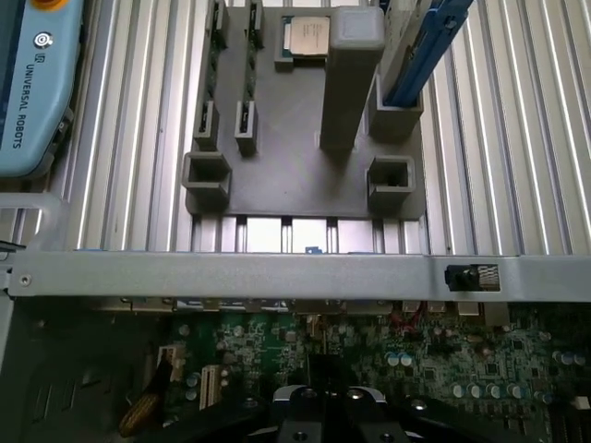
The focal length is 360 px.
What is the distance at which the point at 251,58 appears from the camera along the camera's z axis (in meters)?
0.339

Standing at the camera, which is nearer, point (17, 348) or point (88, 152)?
point (17, 348)

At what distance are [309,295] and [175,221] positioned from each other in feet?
0.712

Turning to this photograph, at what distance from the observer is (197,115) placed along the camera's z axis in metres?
0.316

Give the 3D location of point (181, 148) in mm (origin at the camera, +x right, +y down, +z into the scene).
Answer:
(-105, -72, 336)

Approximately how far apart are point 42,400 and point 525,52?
46.9 cm

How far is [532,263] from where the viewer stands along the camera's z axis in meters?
0.132

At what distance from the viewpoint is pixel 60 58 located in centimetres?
31.7

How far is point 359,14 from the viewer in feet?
0.635

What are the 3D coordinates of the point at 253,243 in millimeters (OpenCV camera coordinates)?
(-35, 15, 311)

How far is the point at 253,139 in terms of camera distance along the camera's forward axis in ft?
1.024

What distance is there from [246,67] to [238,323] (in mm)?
221

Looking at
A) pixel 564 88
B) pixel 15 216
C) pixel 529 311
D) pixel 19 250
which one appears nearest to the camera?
pixel 19 250

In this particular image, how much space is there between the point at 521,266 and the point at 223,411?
0.113 meters

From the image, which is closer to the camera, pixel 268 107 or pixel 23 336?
pixel 23 336

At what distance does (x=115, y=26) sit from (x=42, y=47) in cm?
8.1

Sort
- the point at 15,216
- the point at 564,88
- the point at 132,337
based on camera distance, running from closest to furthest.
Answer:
the point at 132,337
the point at 15,216
the point at 564,88

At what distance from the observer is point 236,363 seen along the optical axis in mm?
270

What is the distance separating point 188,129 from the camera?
1.118 ft

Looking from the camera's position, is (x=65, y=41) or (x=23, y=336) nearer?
(x=23, y=336)

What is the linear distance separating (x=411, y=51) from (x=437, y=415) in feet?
0.756

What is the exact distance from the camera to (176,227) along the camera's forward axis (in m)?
0.315

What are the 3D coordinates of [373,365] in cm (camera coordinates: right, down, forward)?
(5.8, 10.3, 26.6)
